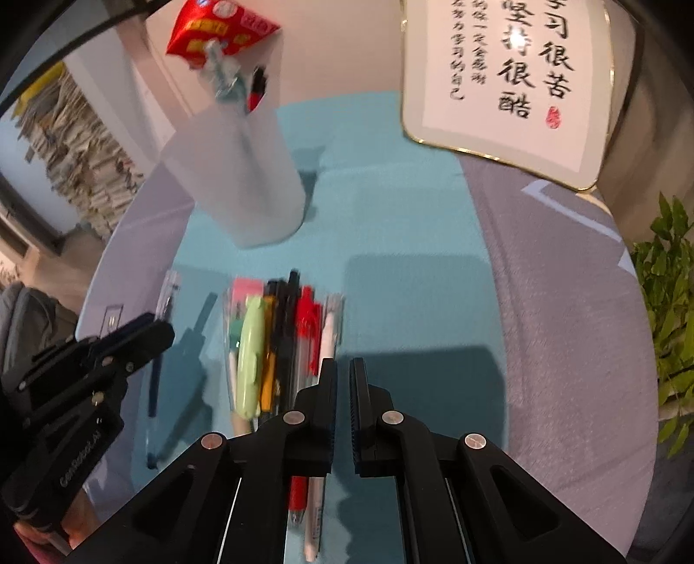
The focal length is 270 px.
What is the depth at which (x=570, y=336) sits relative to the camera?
0.12 metres

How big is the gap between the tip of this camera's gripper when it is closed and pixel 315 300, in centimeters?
5.0

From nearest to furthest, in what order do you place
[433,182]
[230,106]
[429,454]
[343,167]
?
[429,454], [230,106], [433,182], [343,167]

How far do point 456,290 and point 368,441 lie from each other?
106 mm

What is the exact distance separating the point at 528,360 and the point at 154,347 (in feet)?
0.69

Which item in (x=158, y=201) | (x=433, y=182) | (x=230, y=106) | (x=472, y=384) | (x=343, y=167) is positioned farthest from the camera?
(x=158, y=201)

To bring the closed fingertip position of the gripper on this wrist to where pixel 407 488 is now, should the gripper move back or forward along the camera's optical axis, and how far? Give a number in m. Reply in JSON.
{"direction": "back", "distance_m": 0.077}

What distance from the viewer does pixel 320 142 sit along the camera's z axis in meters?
0.23

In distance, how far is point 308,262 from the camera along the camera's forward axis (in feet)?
0.57

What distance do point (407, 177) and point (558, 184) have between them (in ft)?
0.47

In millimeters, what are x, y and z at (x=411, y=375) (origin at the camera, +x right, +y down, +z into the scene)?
(35, 41, 132)

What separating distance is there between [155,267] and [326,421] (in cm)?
22.7

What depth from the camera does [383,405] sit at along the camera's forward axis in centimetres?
8.8

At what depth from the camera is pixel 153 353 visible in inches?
4.65

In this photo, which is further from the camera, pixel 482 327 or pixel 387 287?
pixel 387 287

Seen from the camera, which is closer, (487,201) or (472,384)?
(472,384)

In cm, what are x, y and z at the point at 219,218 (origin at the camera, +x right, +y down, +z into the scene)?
(-8.5, -5.2, 16.0)

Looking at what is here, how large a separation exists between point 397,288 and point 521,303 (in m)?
0.08

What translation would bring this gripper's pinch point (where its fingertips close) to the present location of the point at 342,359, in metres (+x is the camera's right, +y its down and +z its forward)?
(-0.002, -0.002, 0.013)

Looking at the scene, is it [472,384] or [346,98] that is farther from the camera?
[346,98]

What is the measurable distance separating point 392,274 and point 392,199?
6.4cm

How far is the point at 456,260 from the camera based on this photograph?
0.15m

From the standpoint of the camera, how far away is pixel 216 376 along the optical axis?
150 mm

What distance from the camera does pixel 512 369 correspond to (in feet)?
0.40

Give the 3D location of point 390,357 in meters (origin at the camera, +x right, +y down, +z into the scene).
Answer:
(0.024, 0.032, 0.138)

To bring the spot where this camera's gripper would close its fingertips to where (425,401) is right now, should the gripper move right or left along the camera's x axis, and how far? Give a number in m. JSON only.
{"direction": "right", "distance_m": 0.040}

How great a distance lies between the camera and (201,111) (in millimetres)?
90
